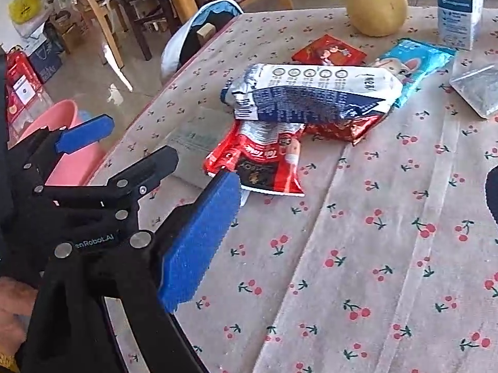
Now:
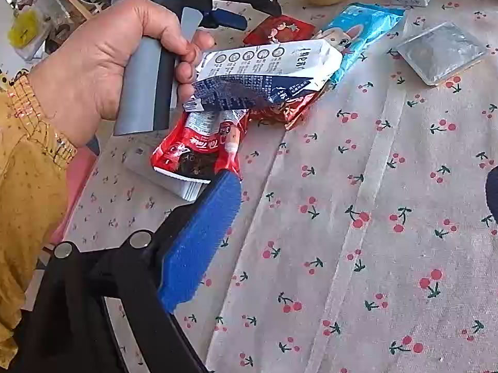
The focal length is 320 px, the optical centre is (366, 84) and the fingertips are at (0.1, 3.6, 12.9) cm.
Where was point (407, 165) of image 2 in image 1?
[467, 184]
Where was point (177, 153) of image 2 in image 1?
[232, 160]
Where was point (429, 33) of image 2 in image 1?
[479, 74]
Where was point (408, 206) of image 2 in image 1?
[471, 219]
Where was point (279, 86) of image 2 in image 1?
[352, 103]
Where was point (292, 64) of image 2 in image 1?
[360, 86]
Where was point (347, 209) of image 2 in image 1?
[413, 221]
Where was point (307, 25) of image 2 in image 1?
[359, 52]
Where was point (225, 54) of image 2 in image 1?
[283, 68]
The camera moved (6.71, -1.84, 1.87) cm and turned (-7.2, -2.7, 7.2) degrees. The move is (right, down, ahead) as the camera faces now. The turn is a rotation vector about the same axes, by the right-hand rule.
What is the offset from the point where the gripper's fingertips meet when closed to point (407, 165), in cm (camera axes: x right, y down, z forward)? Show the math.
In image 1: (467, 184)
Lens distortion: too large to triangulate
Estimated depth ≈ 21.3 cm
Right of the camera ≈ 2.8 cm
Down from the camera ≈ 5.6 cm
From the fingertips = (right, down, depth) − fingertips = (2.8, 5.6, 21.3) − (0.1, 3.6, 12.9) = (2.7, 2.0, 8.4) cm
If I closed now, would that point be between the fingertips? no
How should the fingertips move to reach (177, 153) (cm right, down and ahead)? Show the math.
In image 1: (232, 160)
Lens distortion: too large to triangulate
Estimated depth ≈ 22.9 cm
Right of the camera ≈ -15.7 cm
Down from the camera ≈ 5.8 cm
From the fingertips = (right, down, depth) − fingertips = (-15.7, 5.8, 22.9) − (0.1, 3.6, 12.9) = (-15.8, 2.2, 10.0) cm
If I closed now, would that point be between the fingertips? no
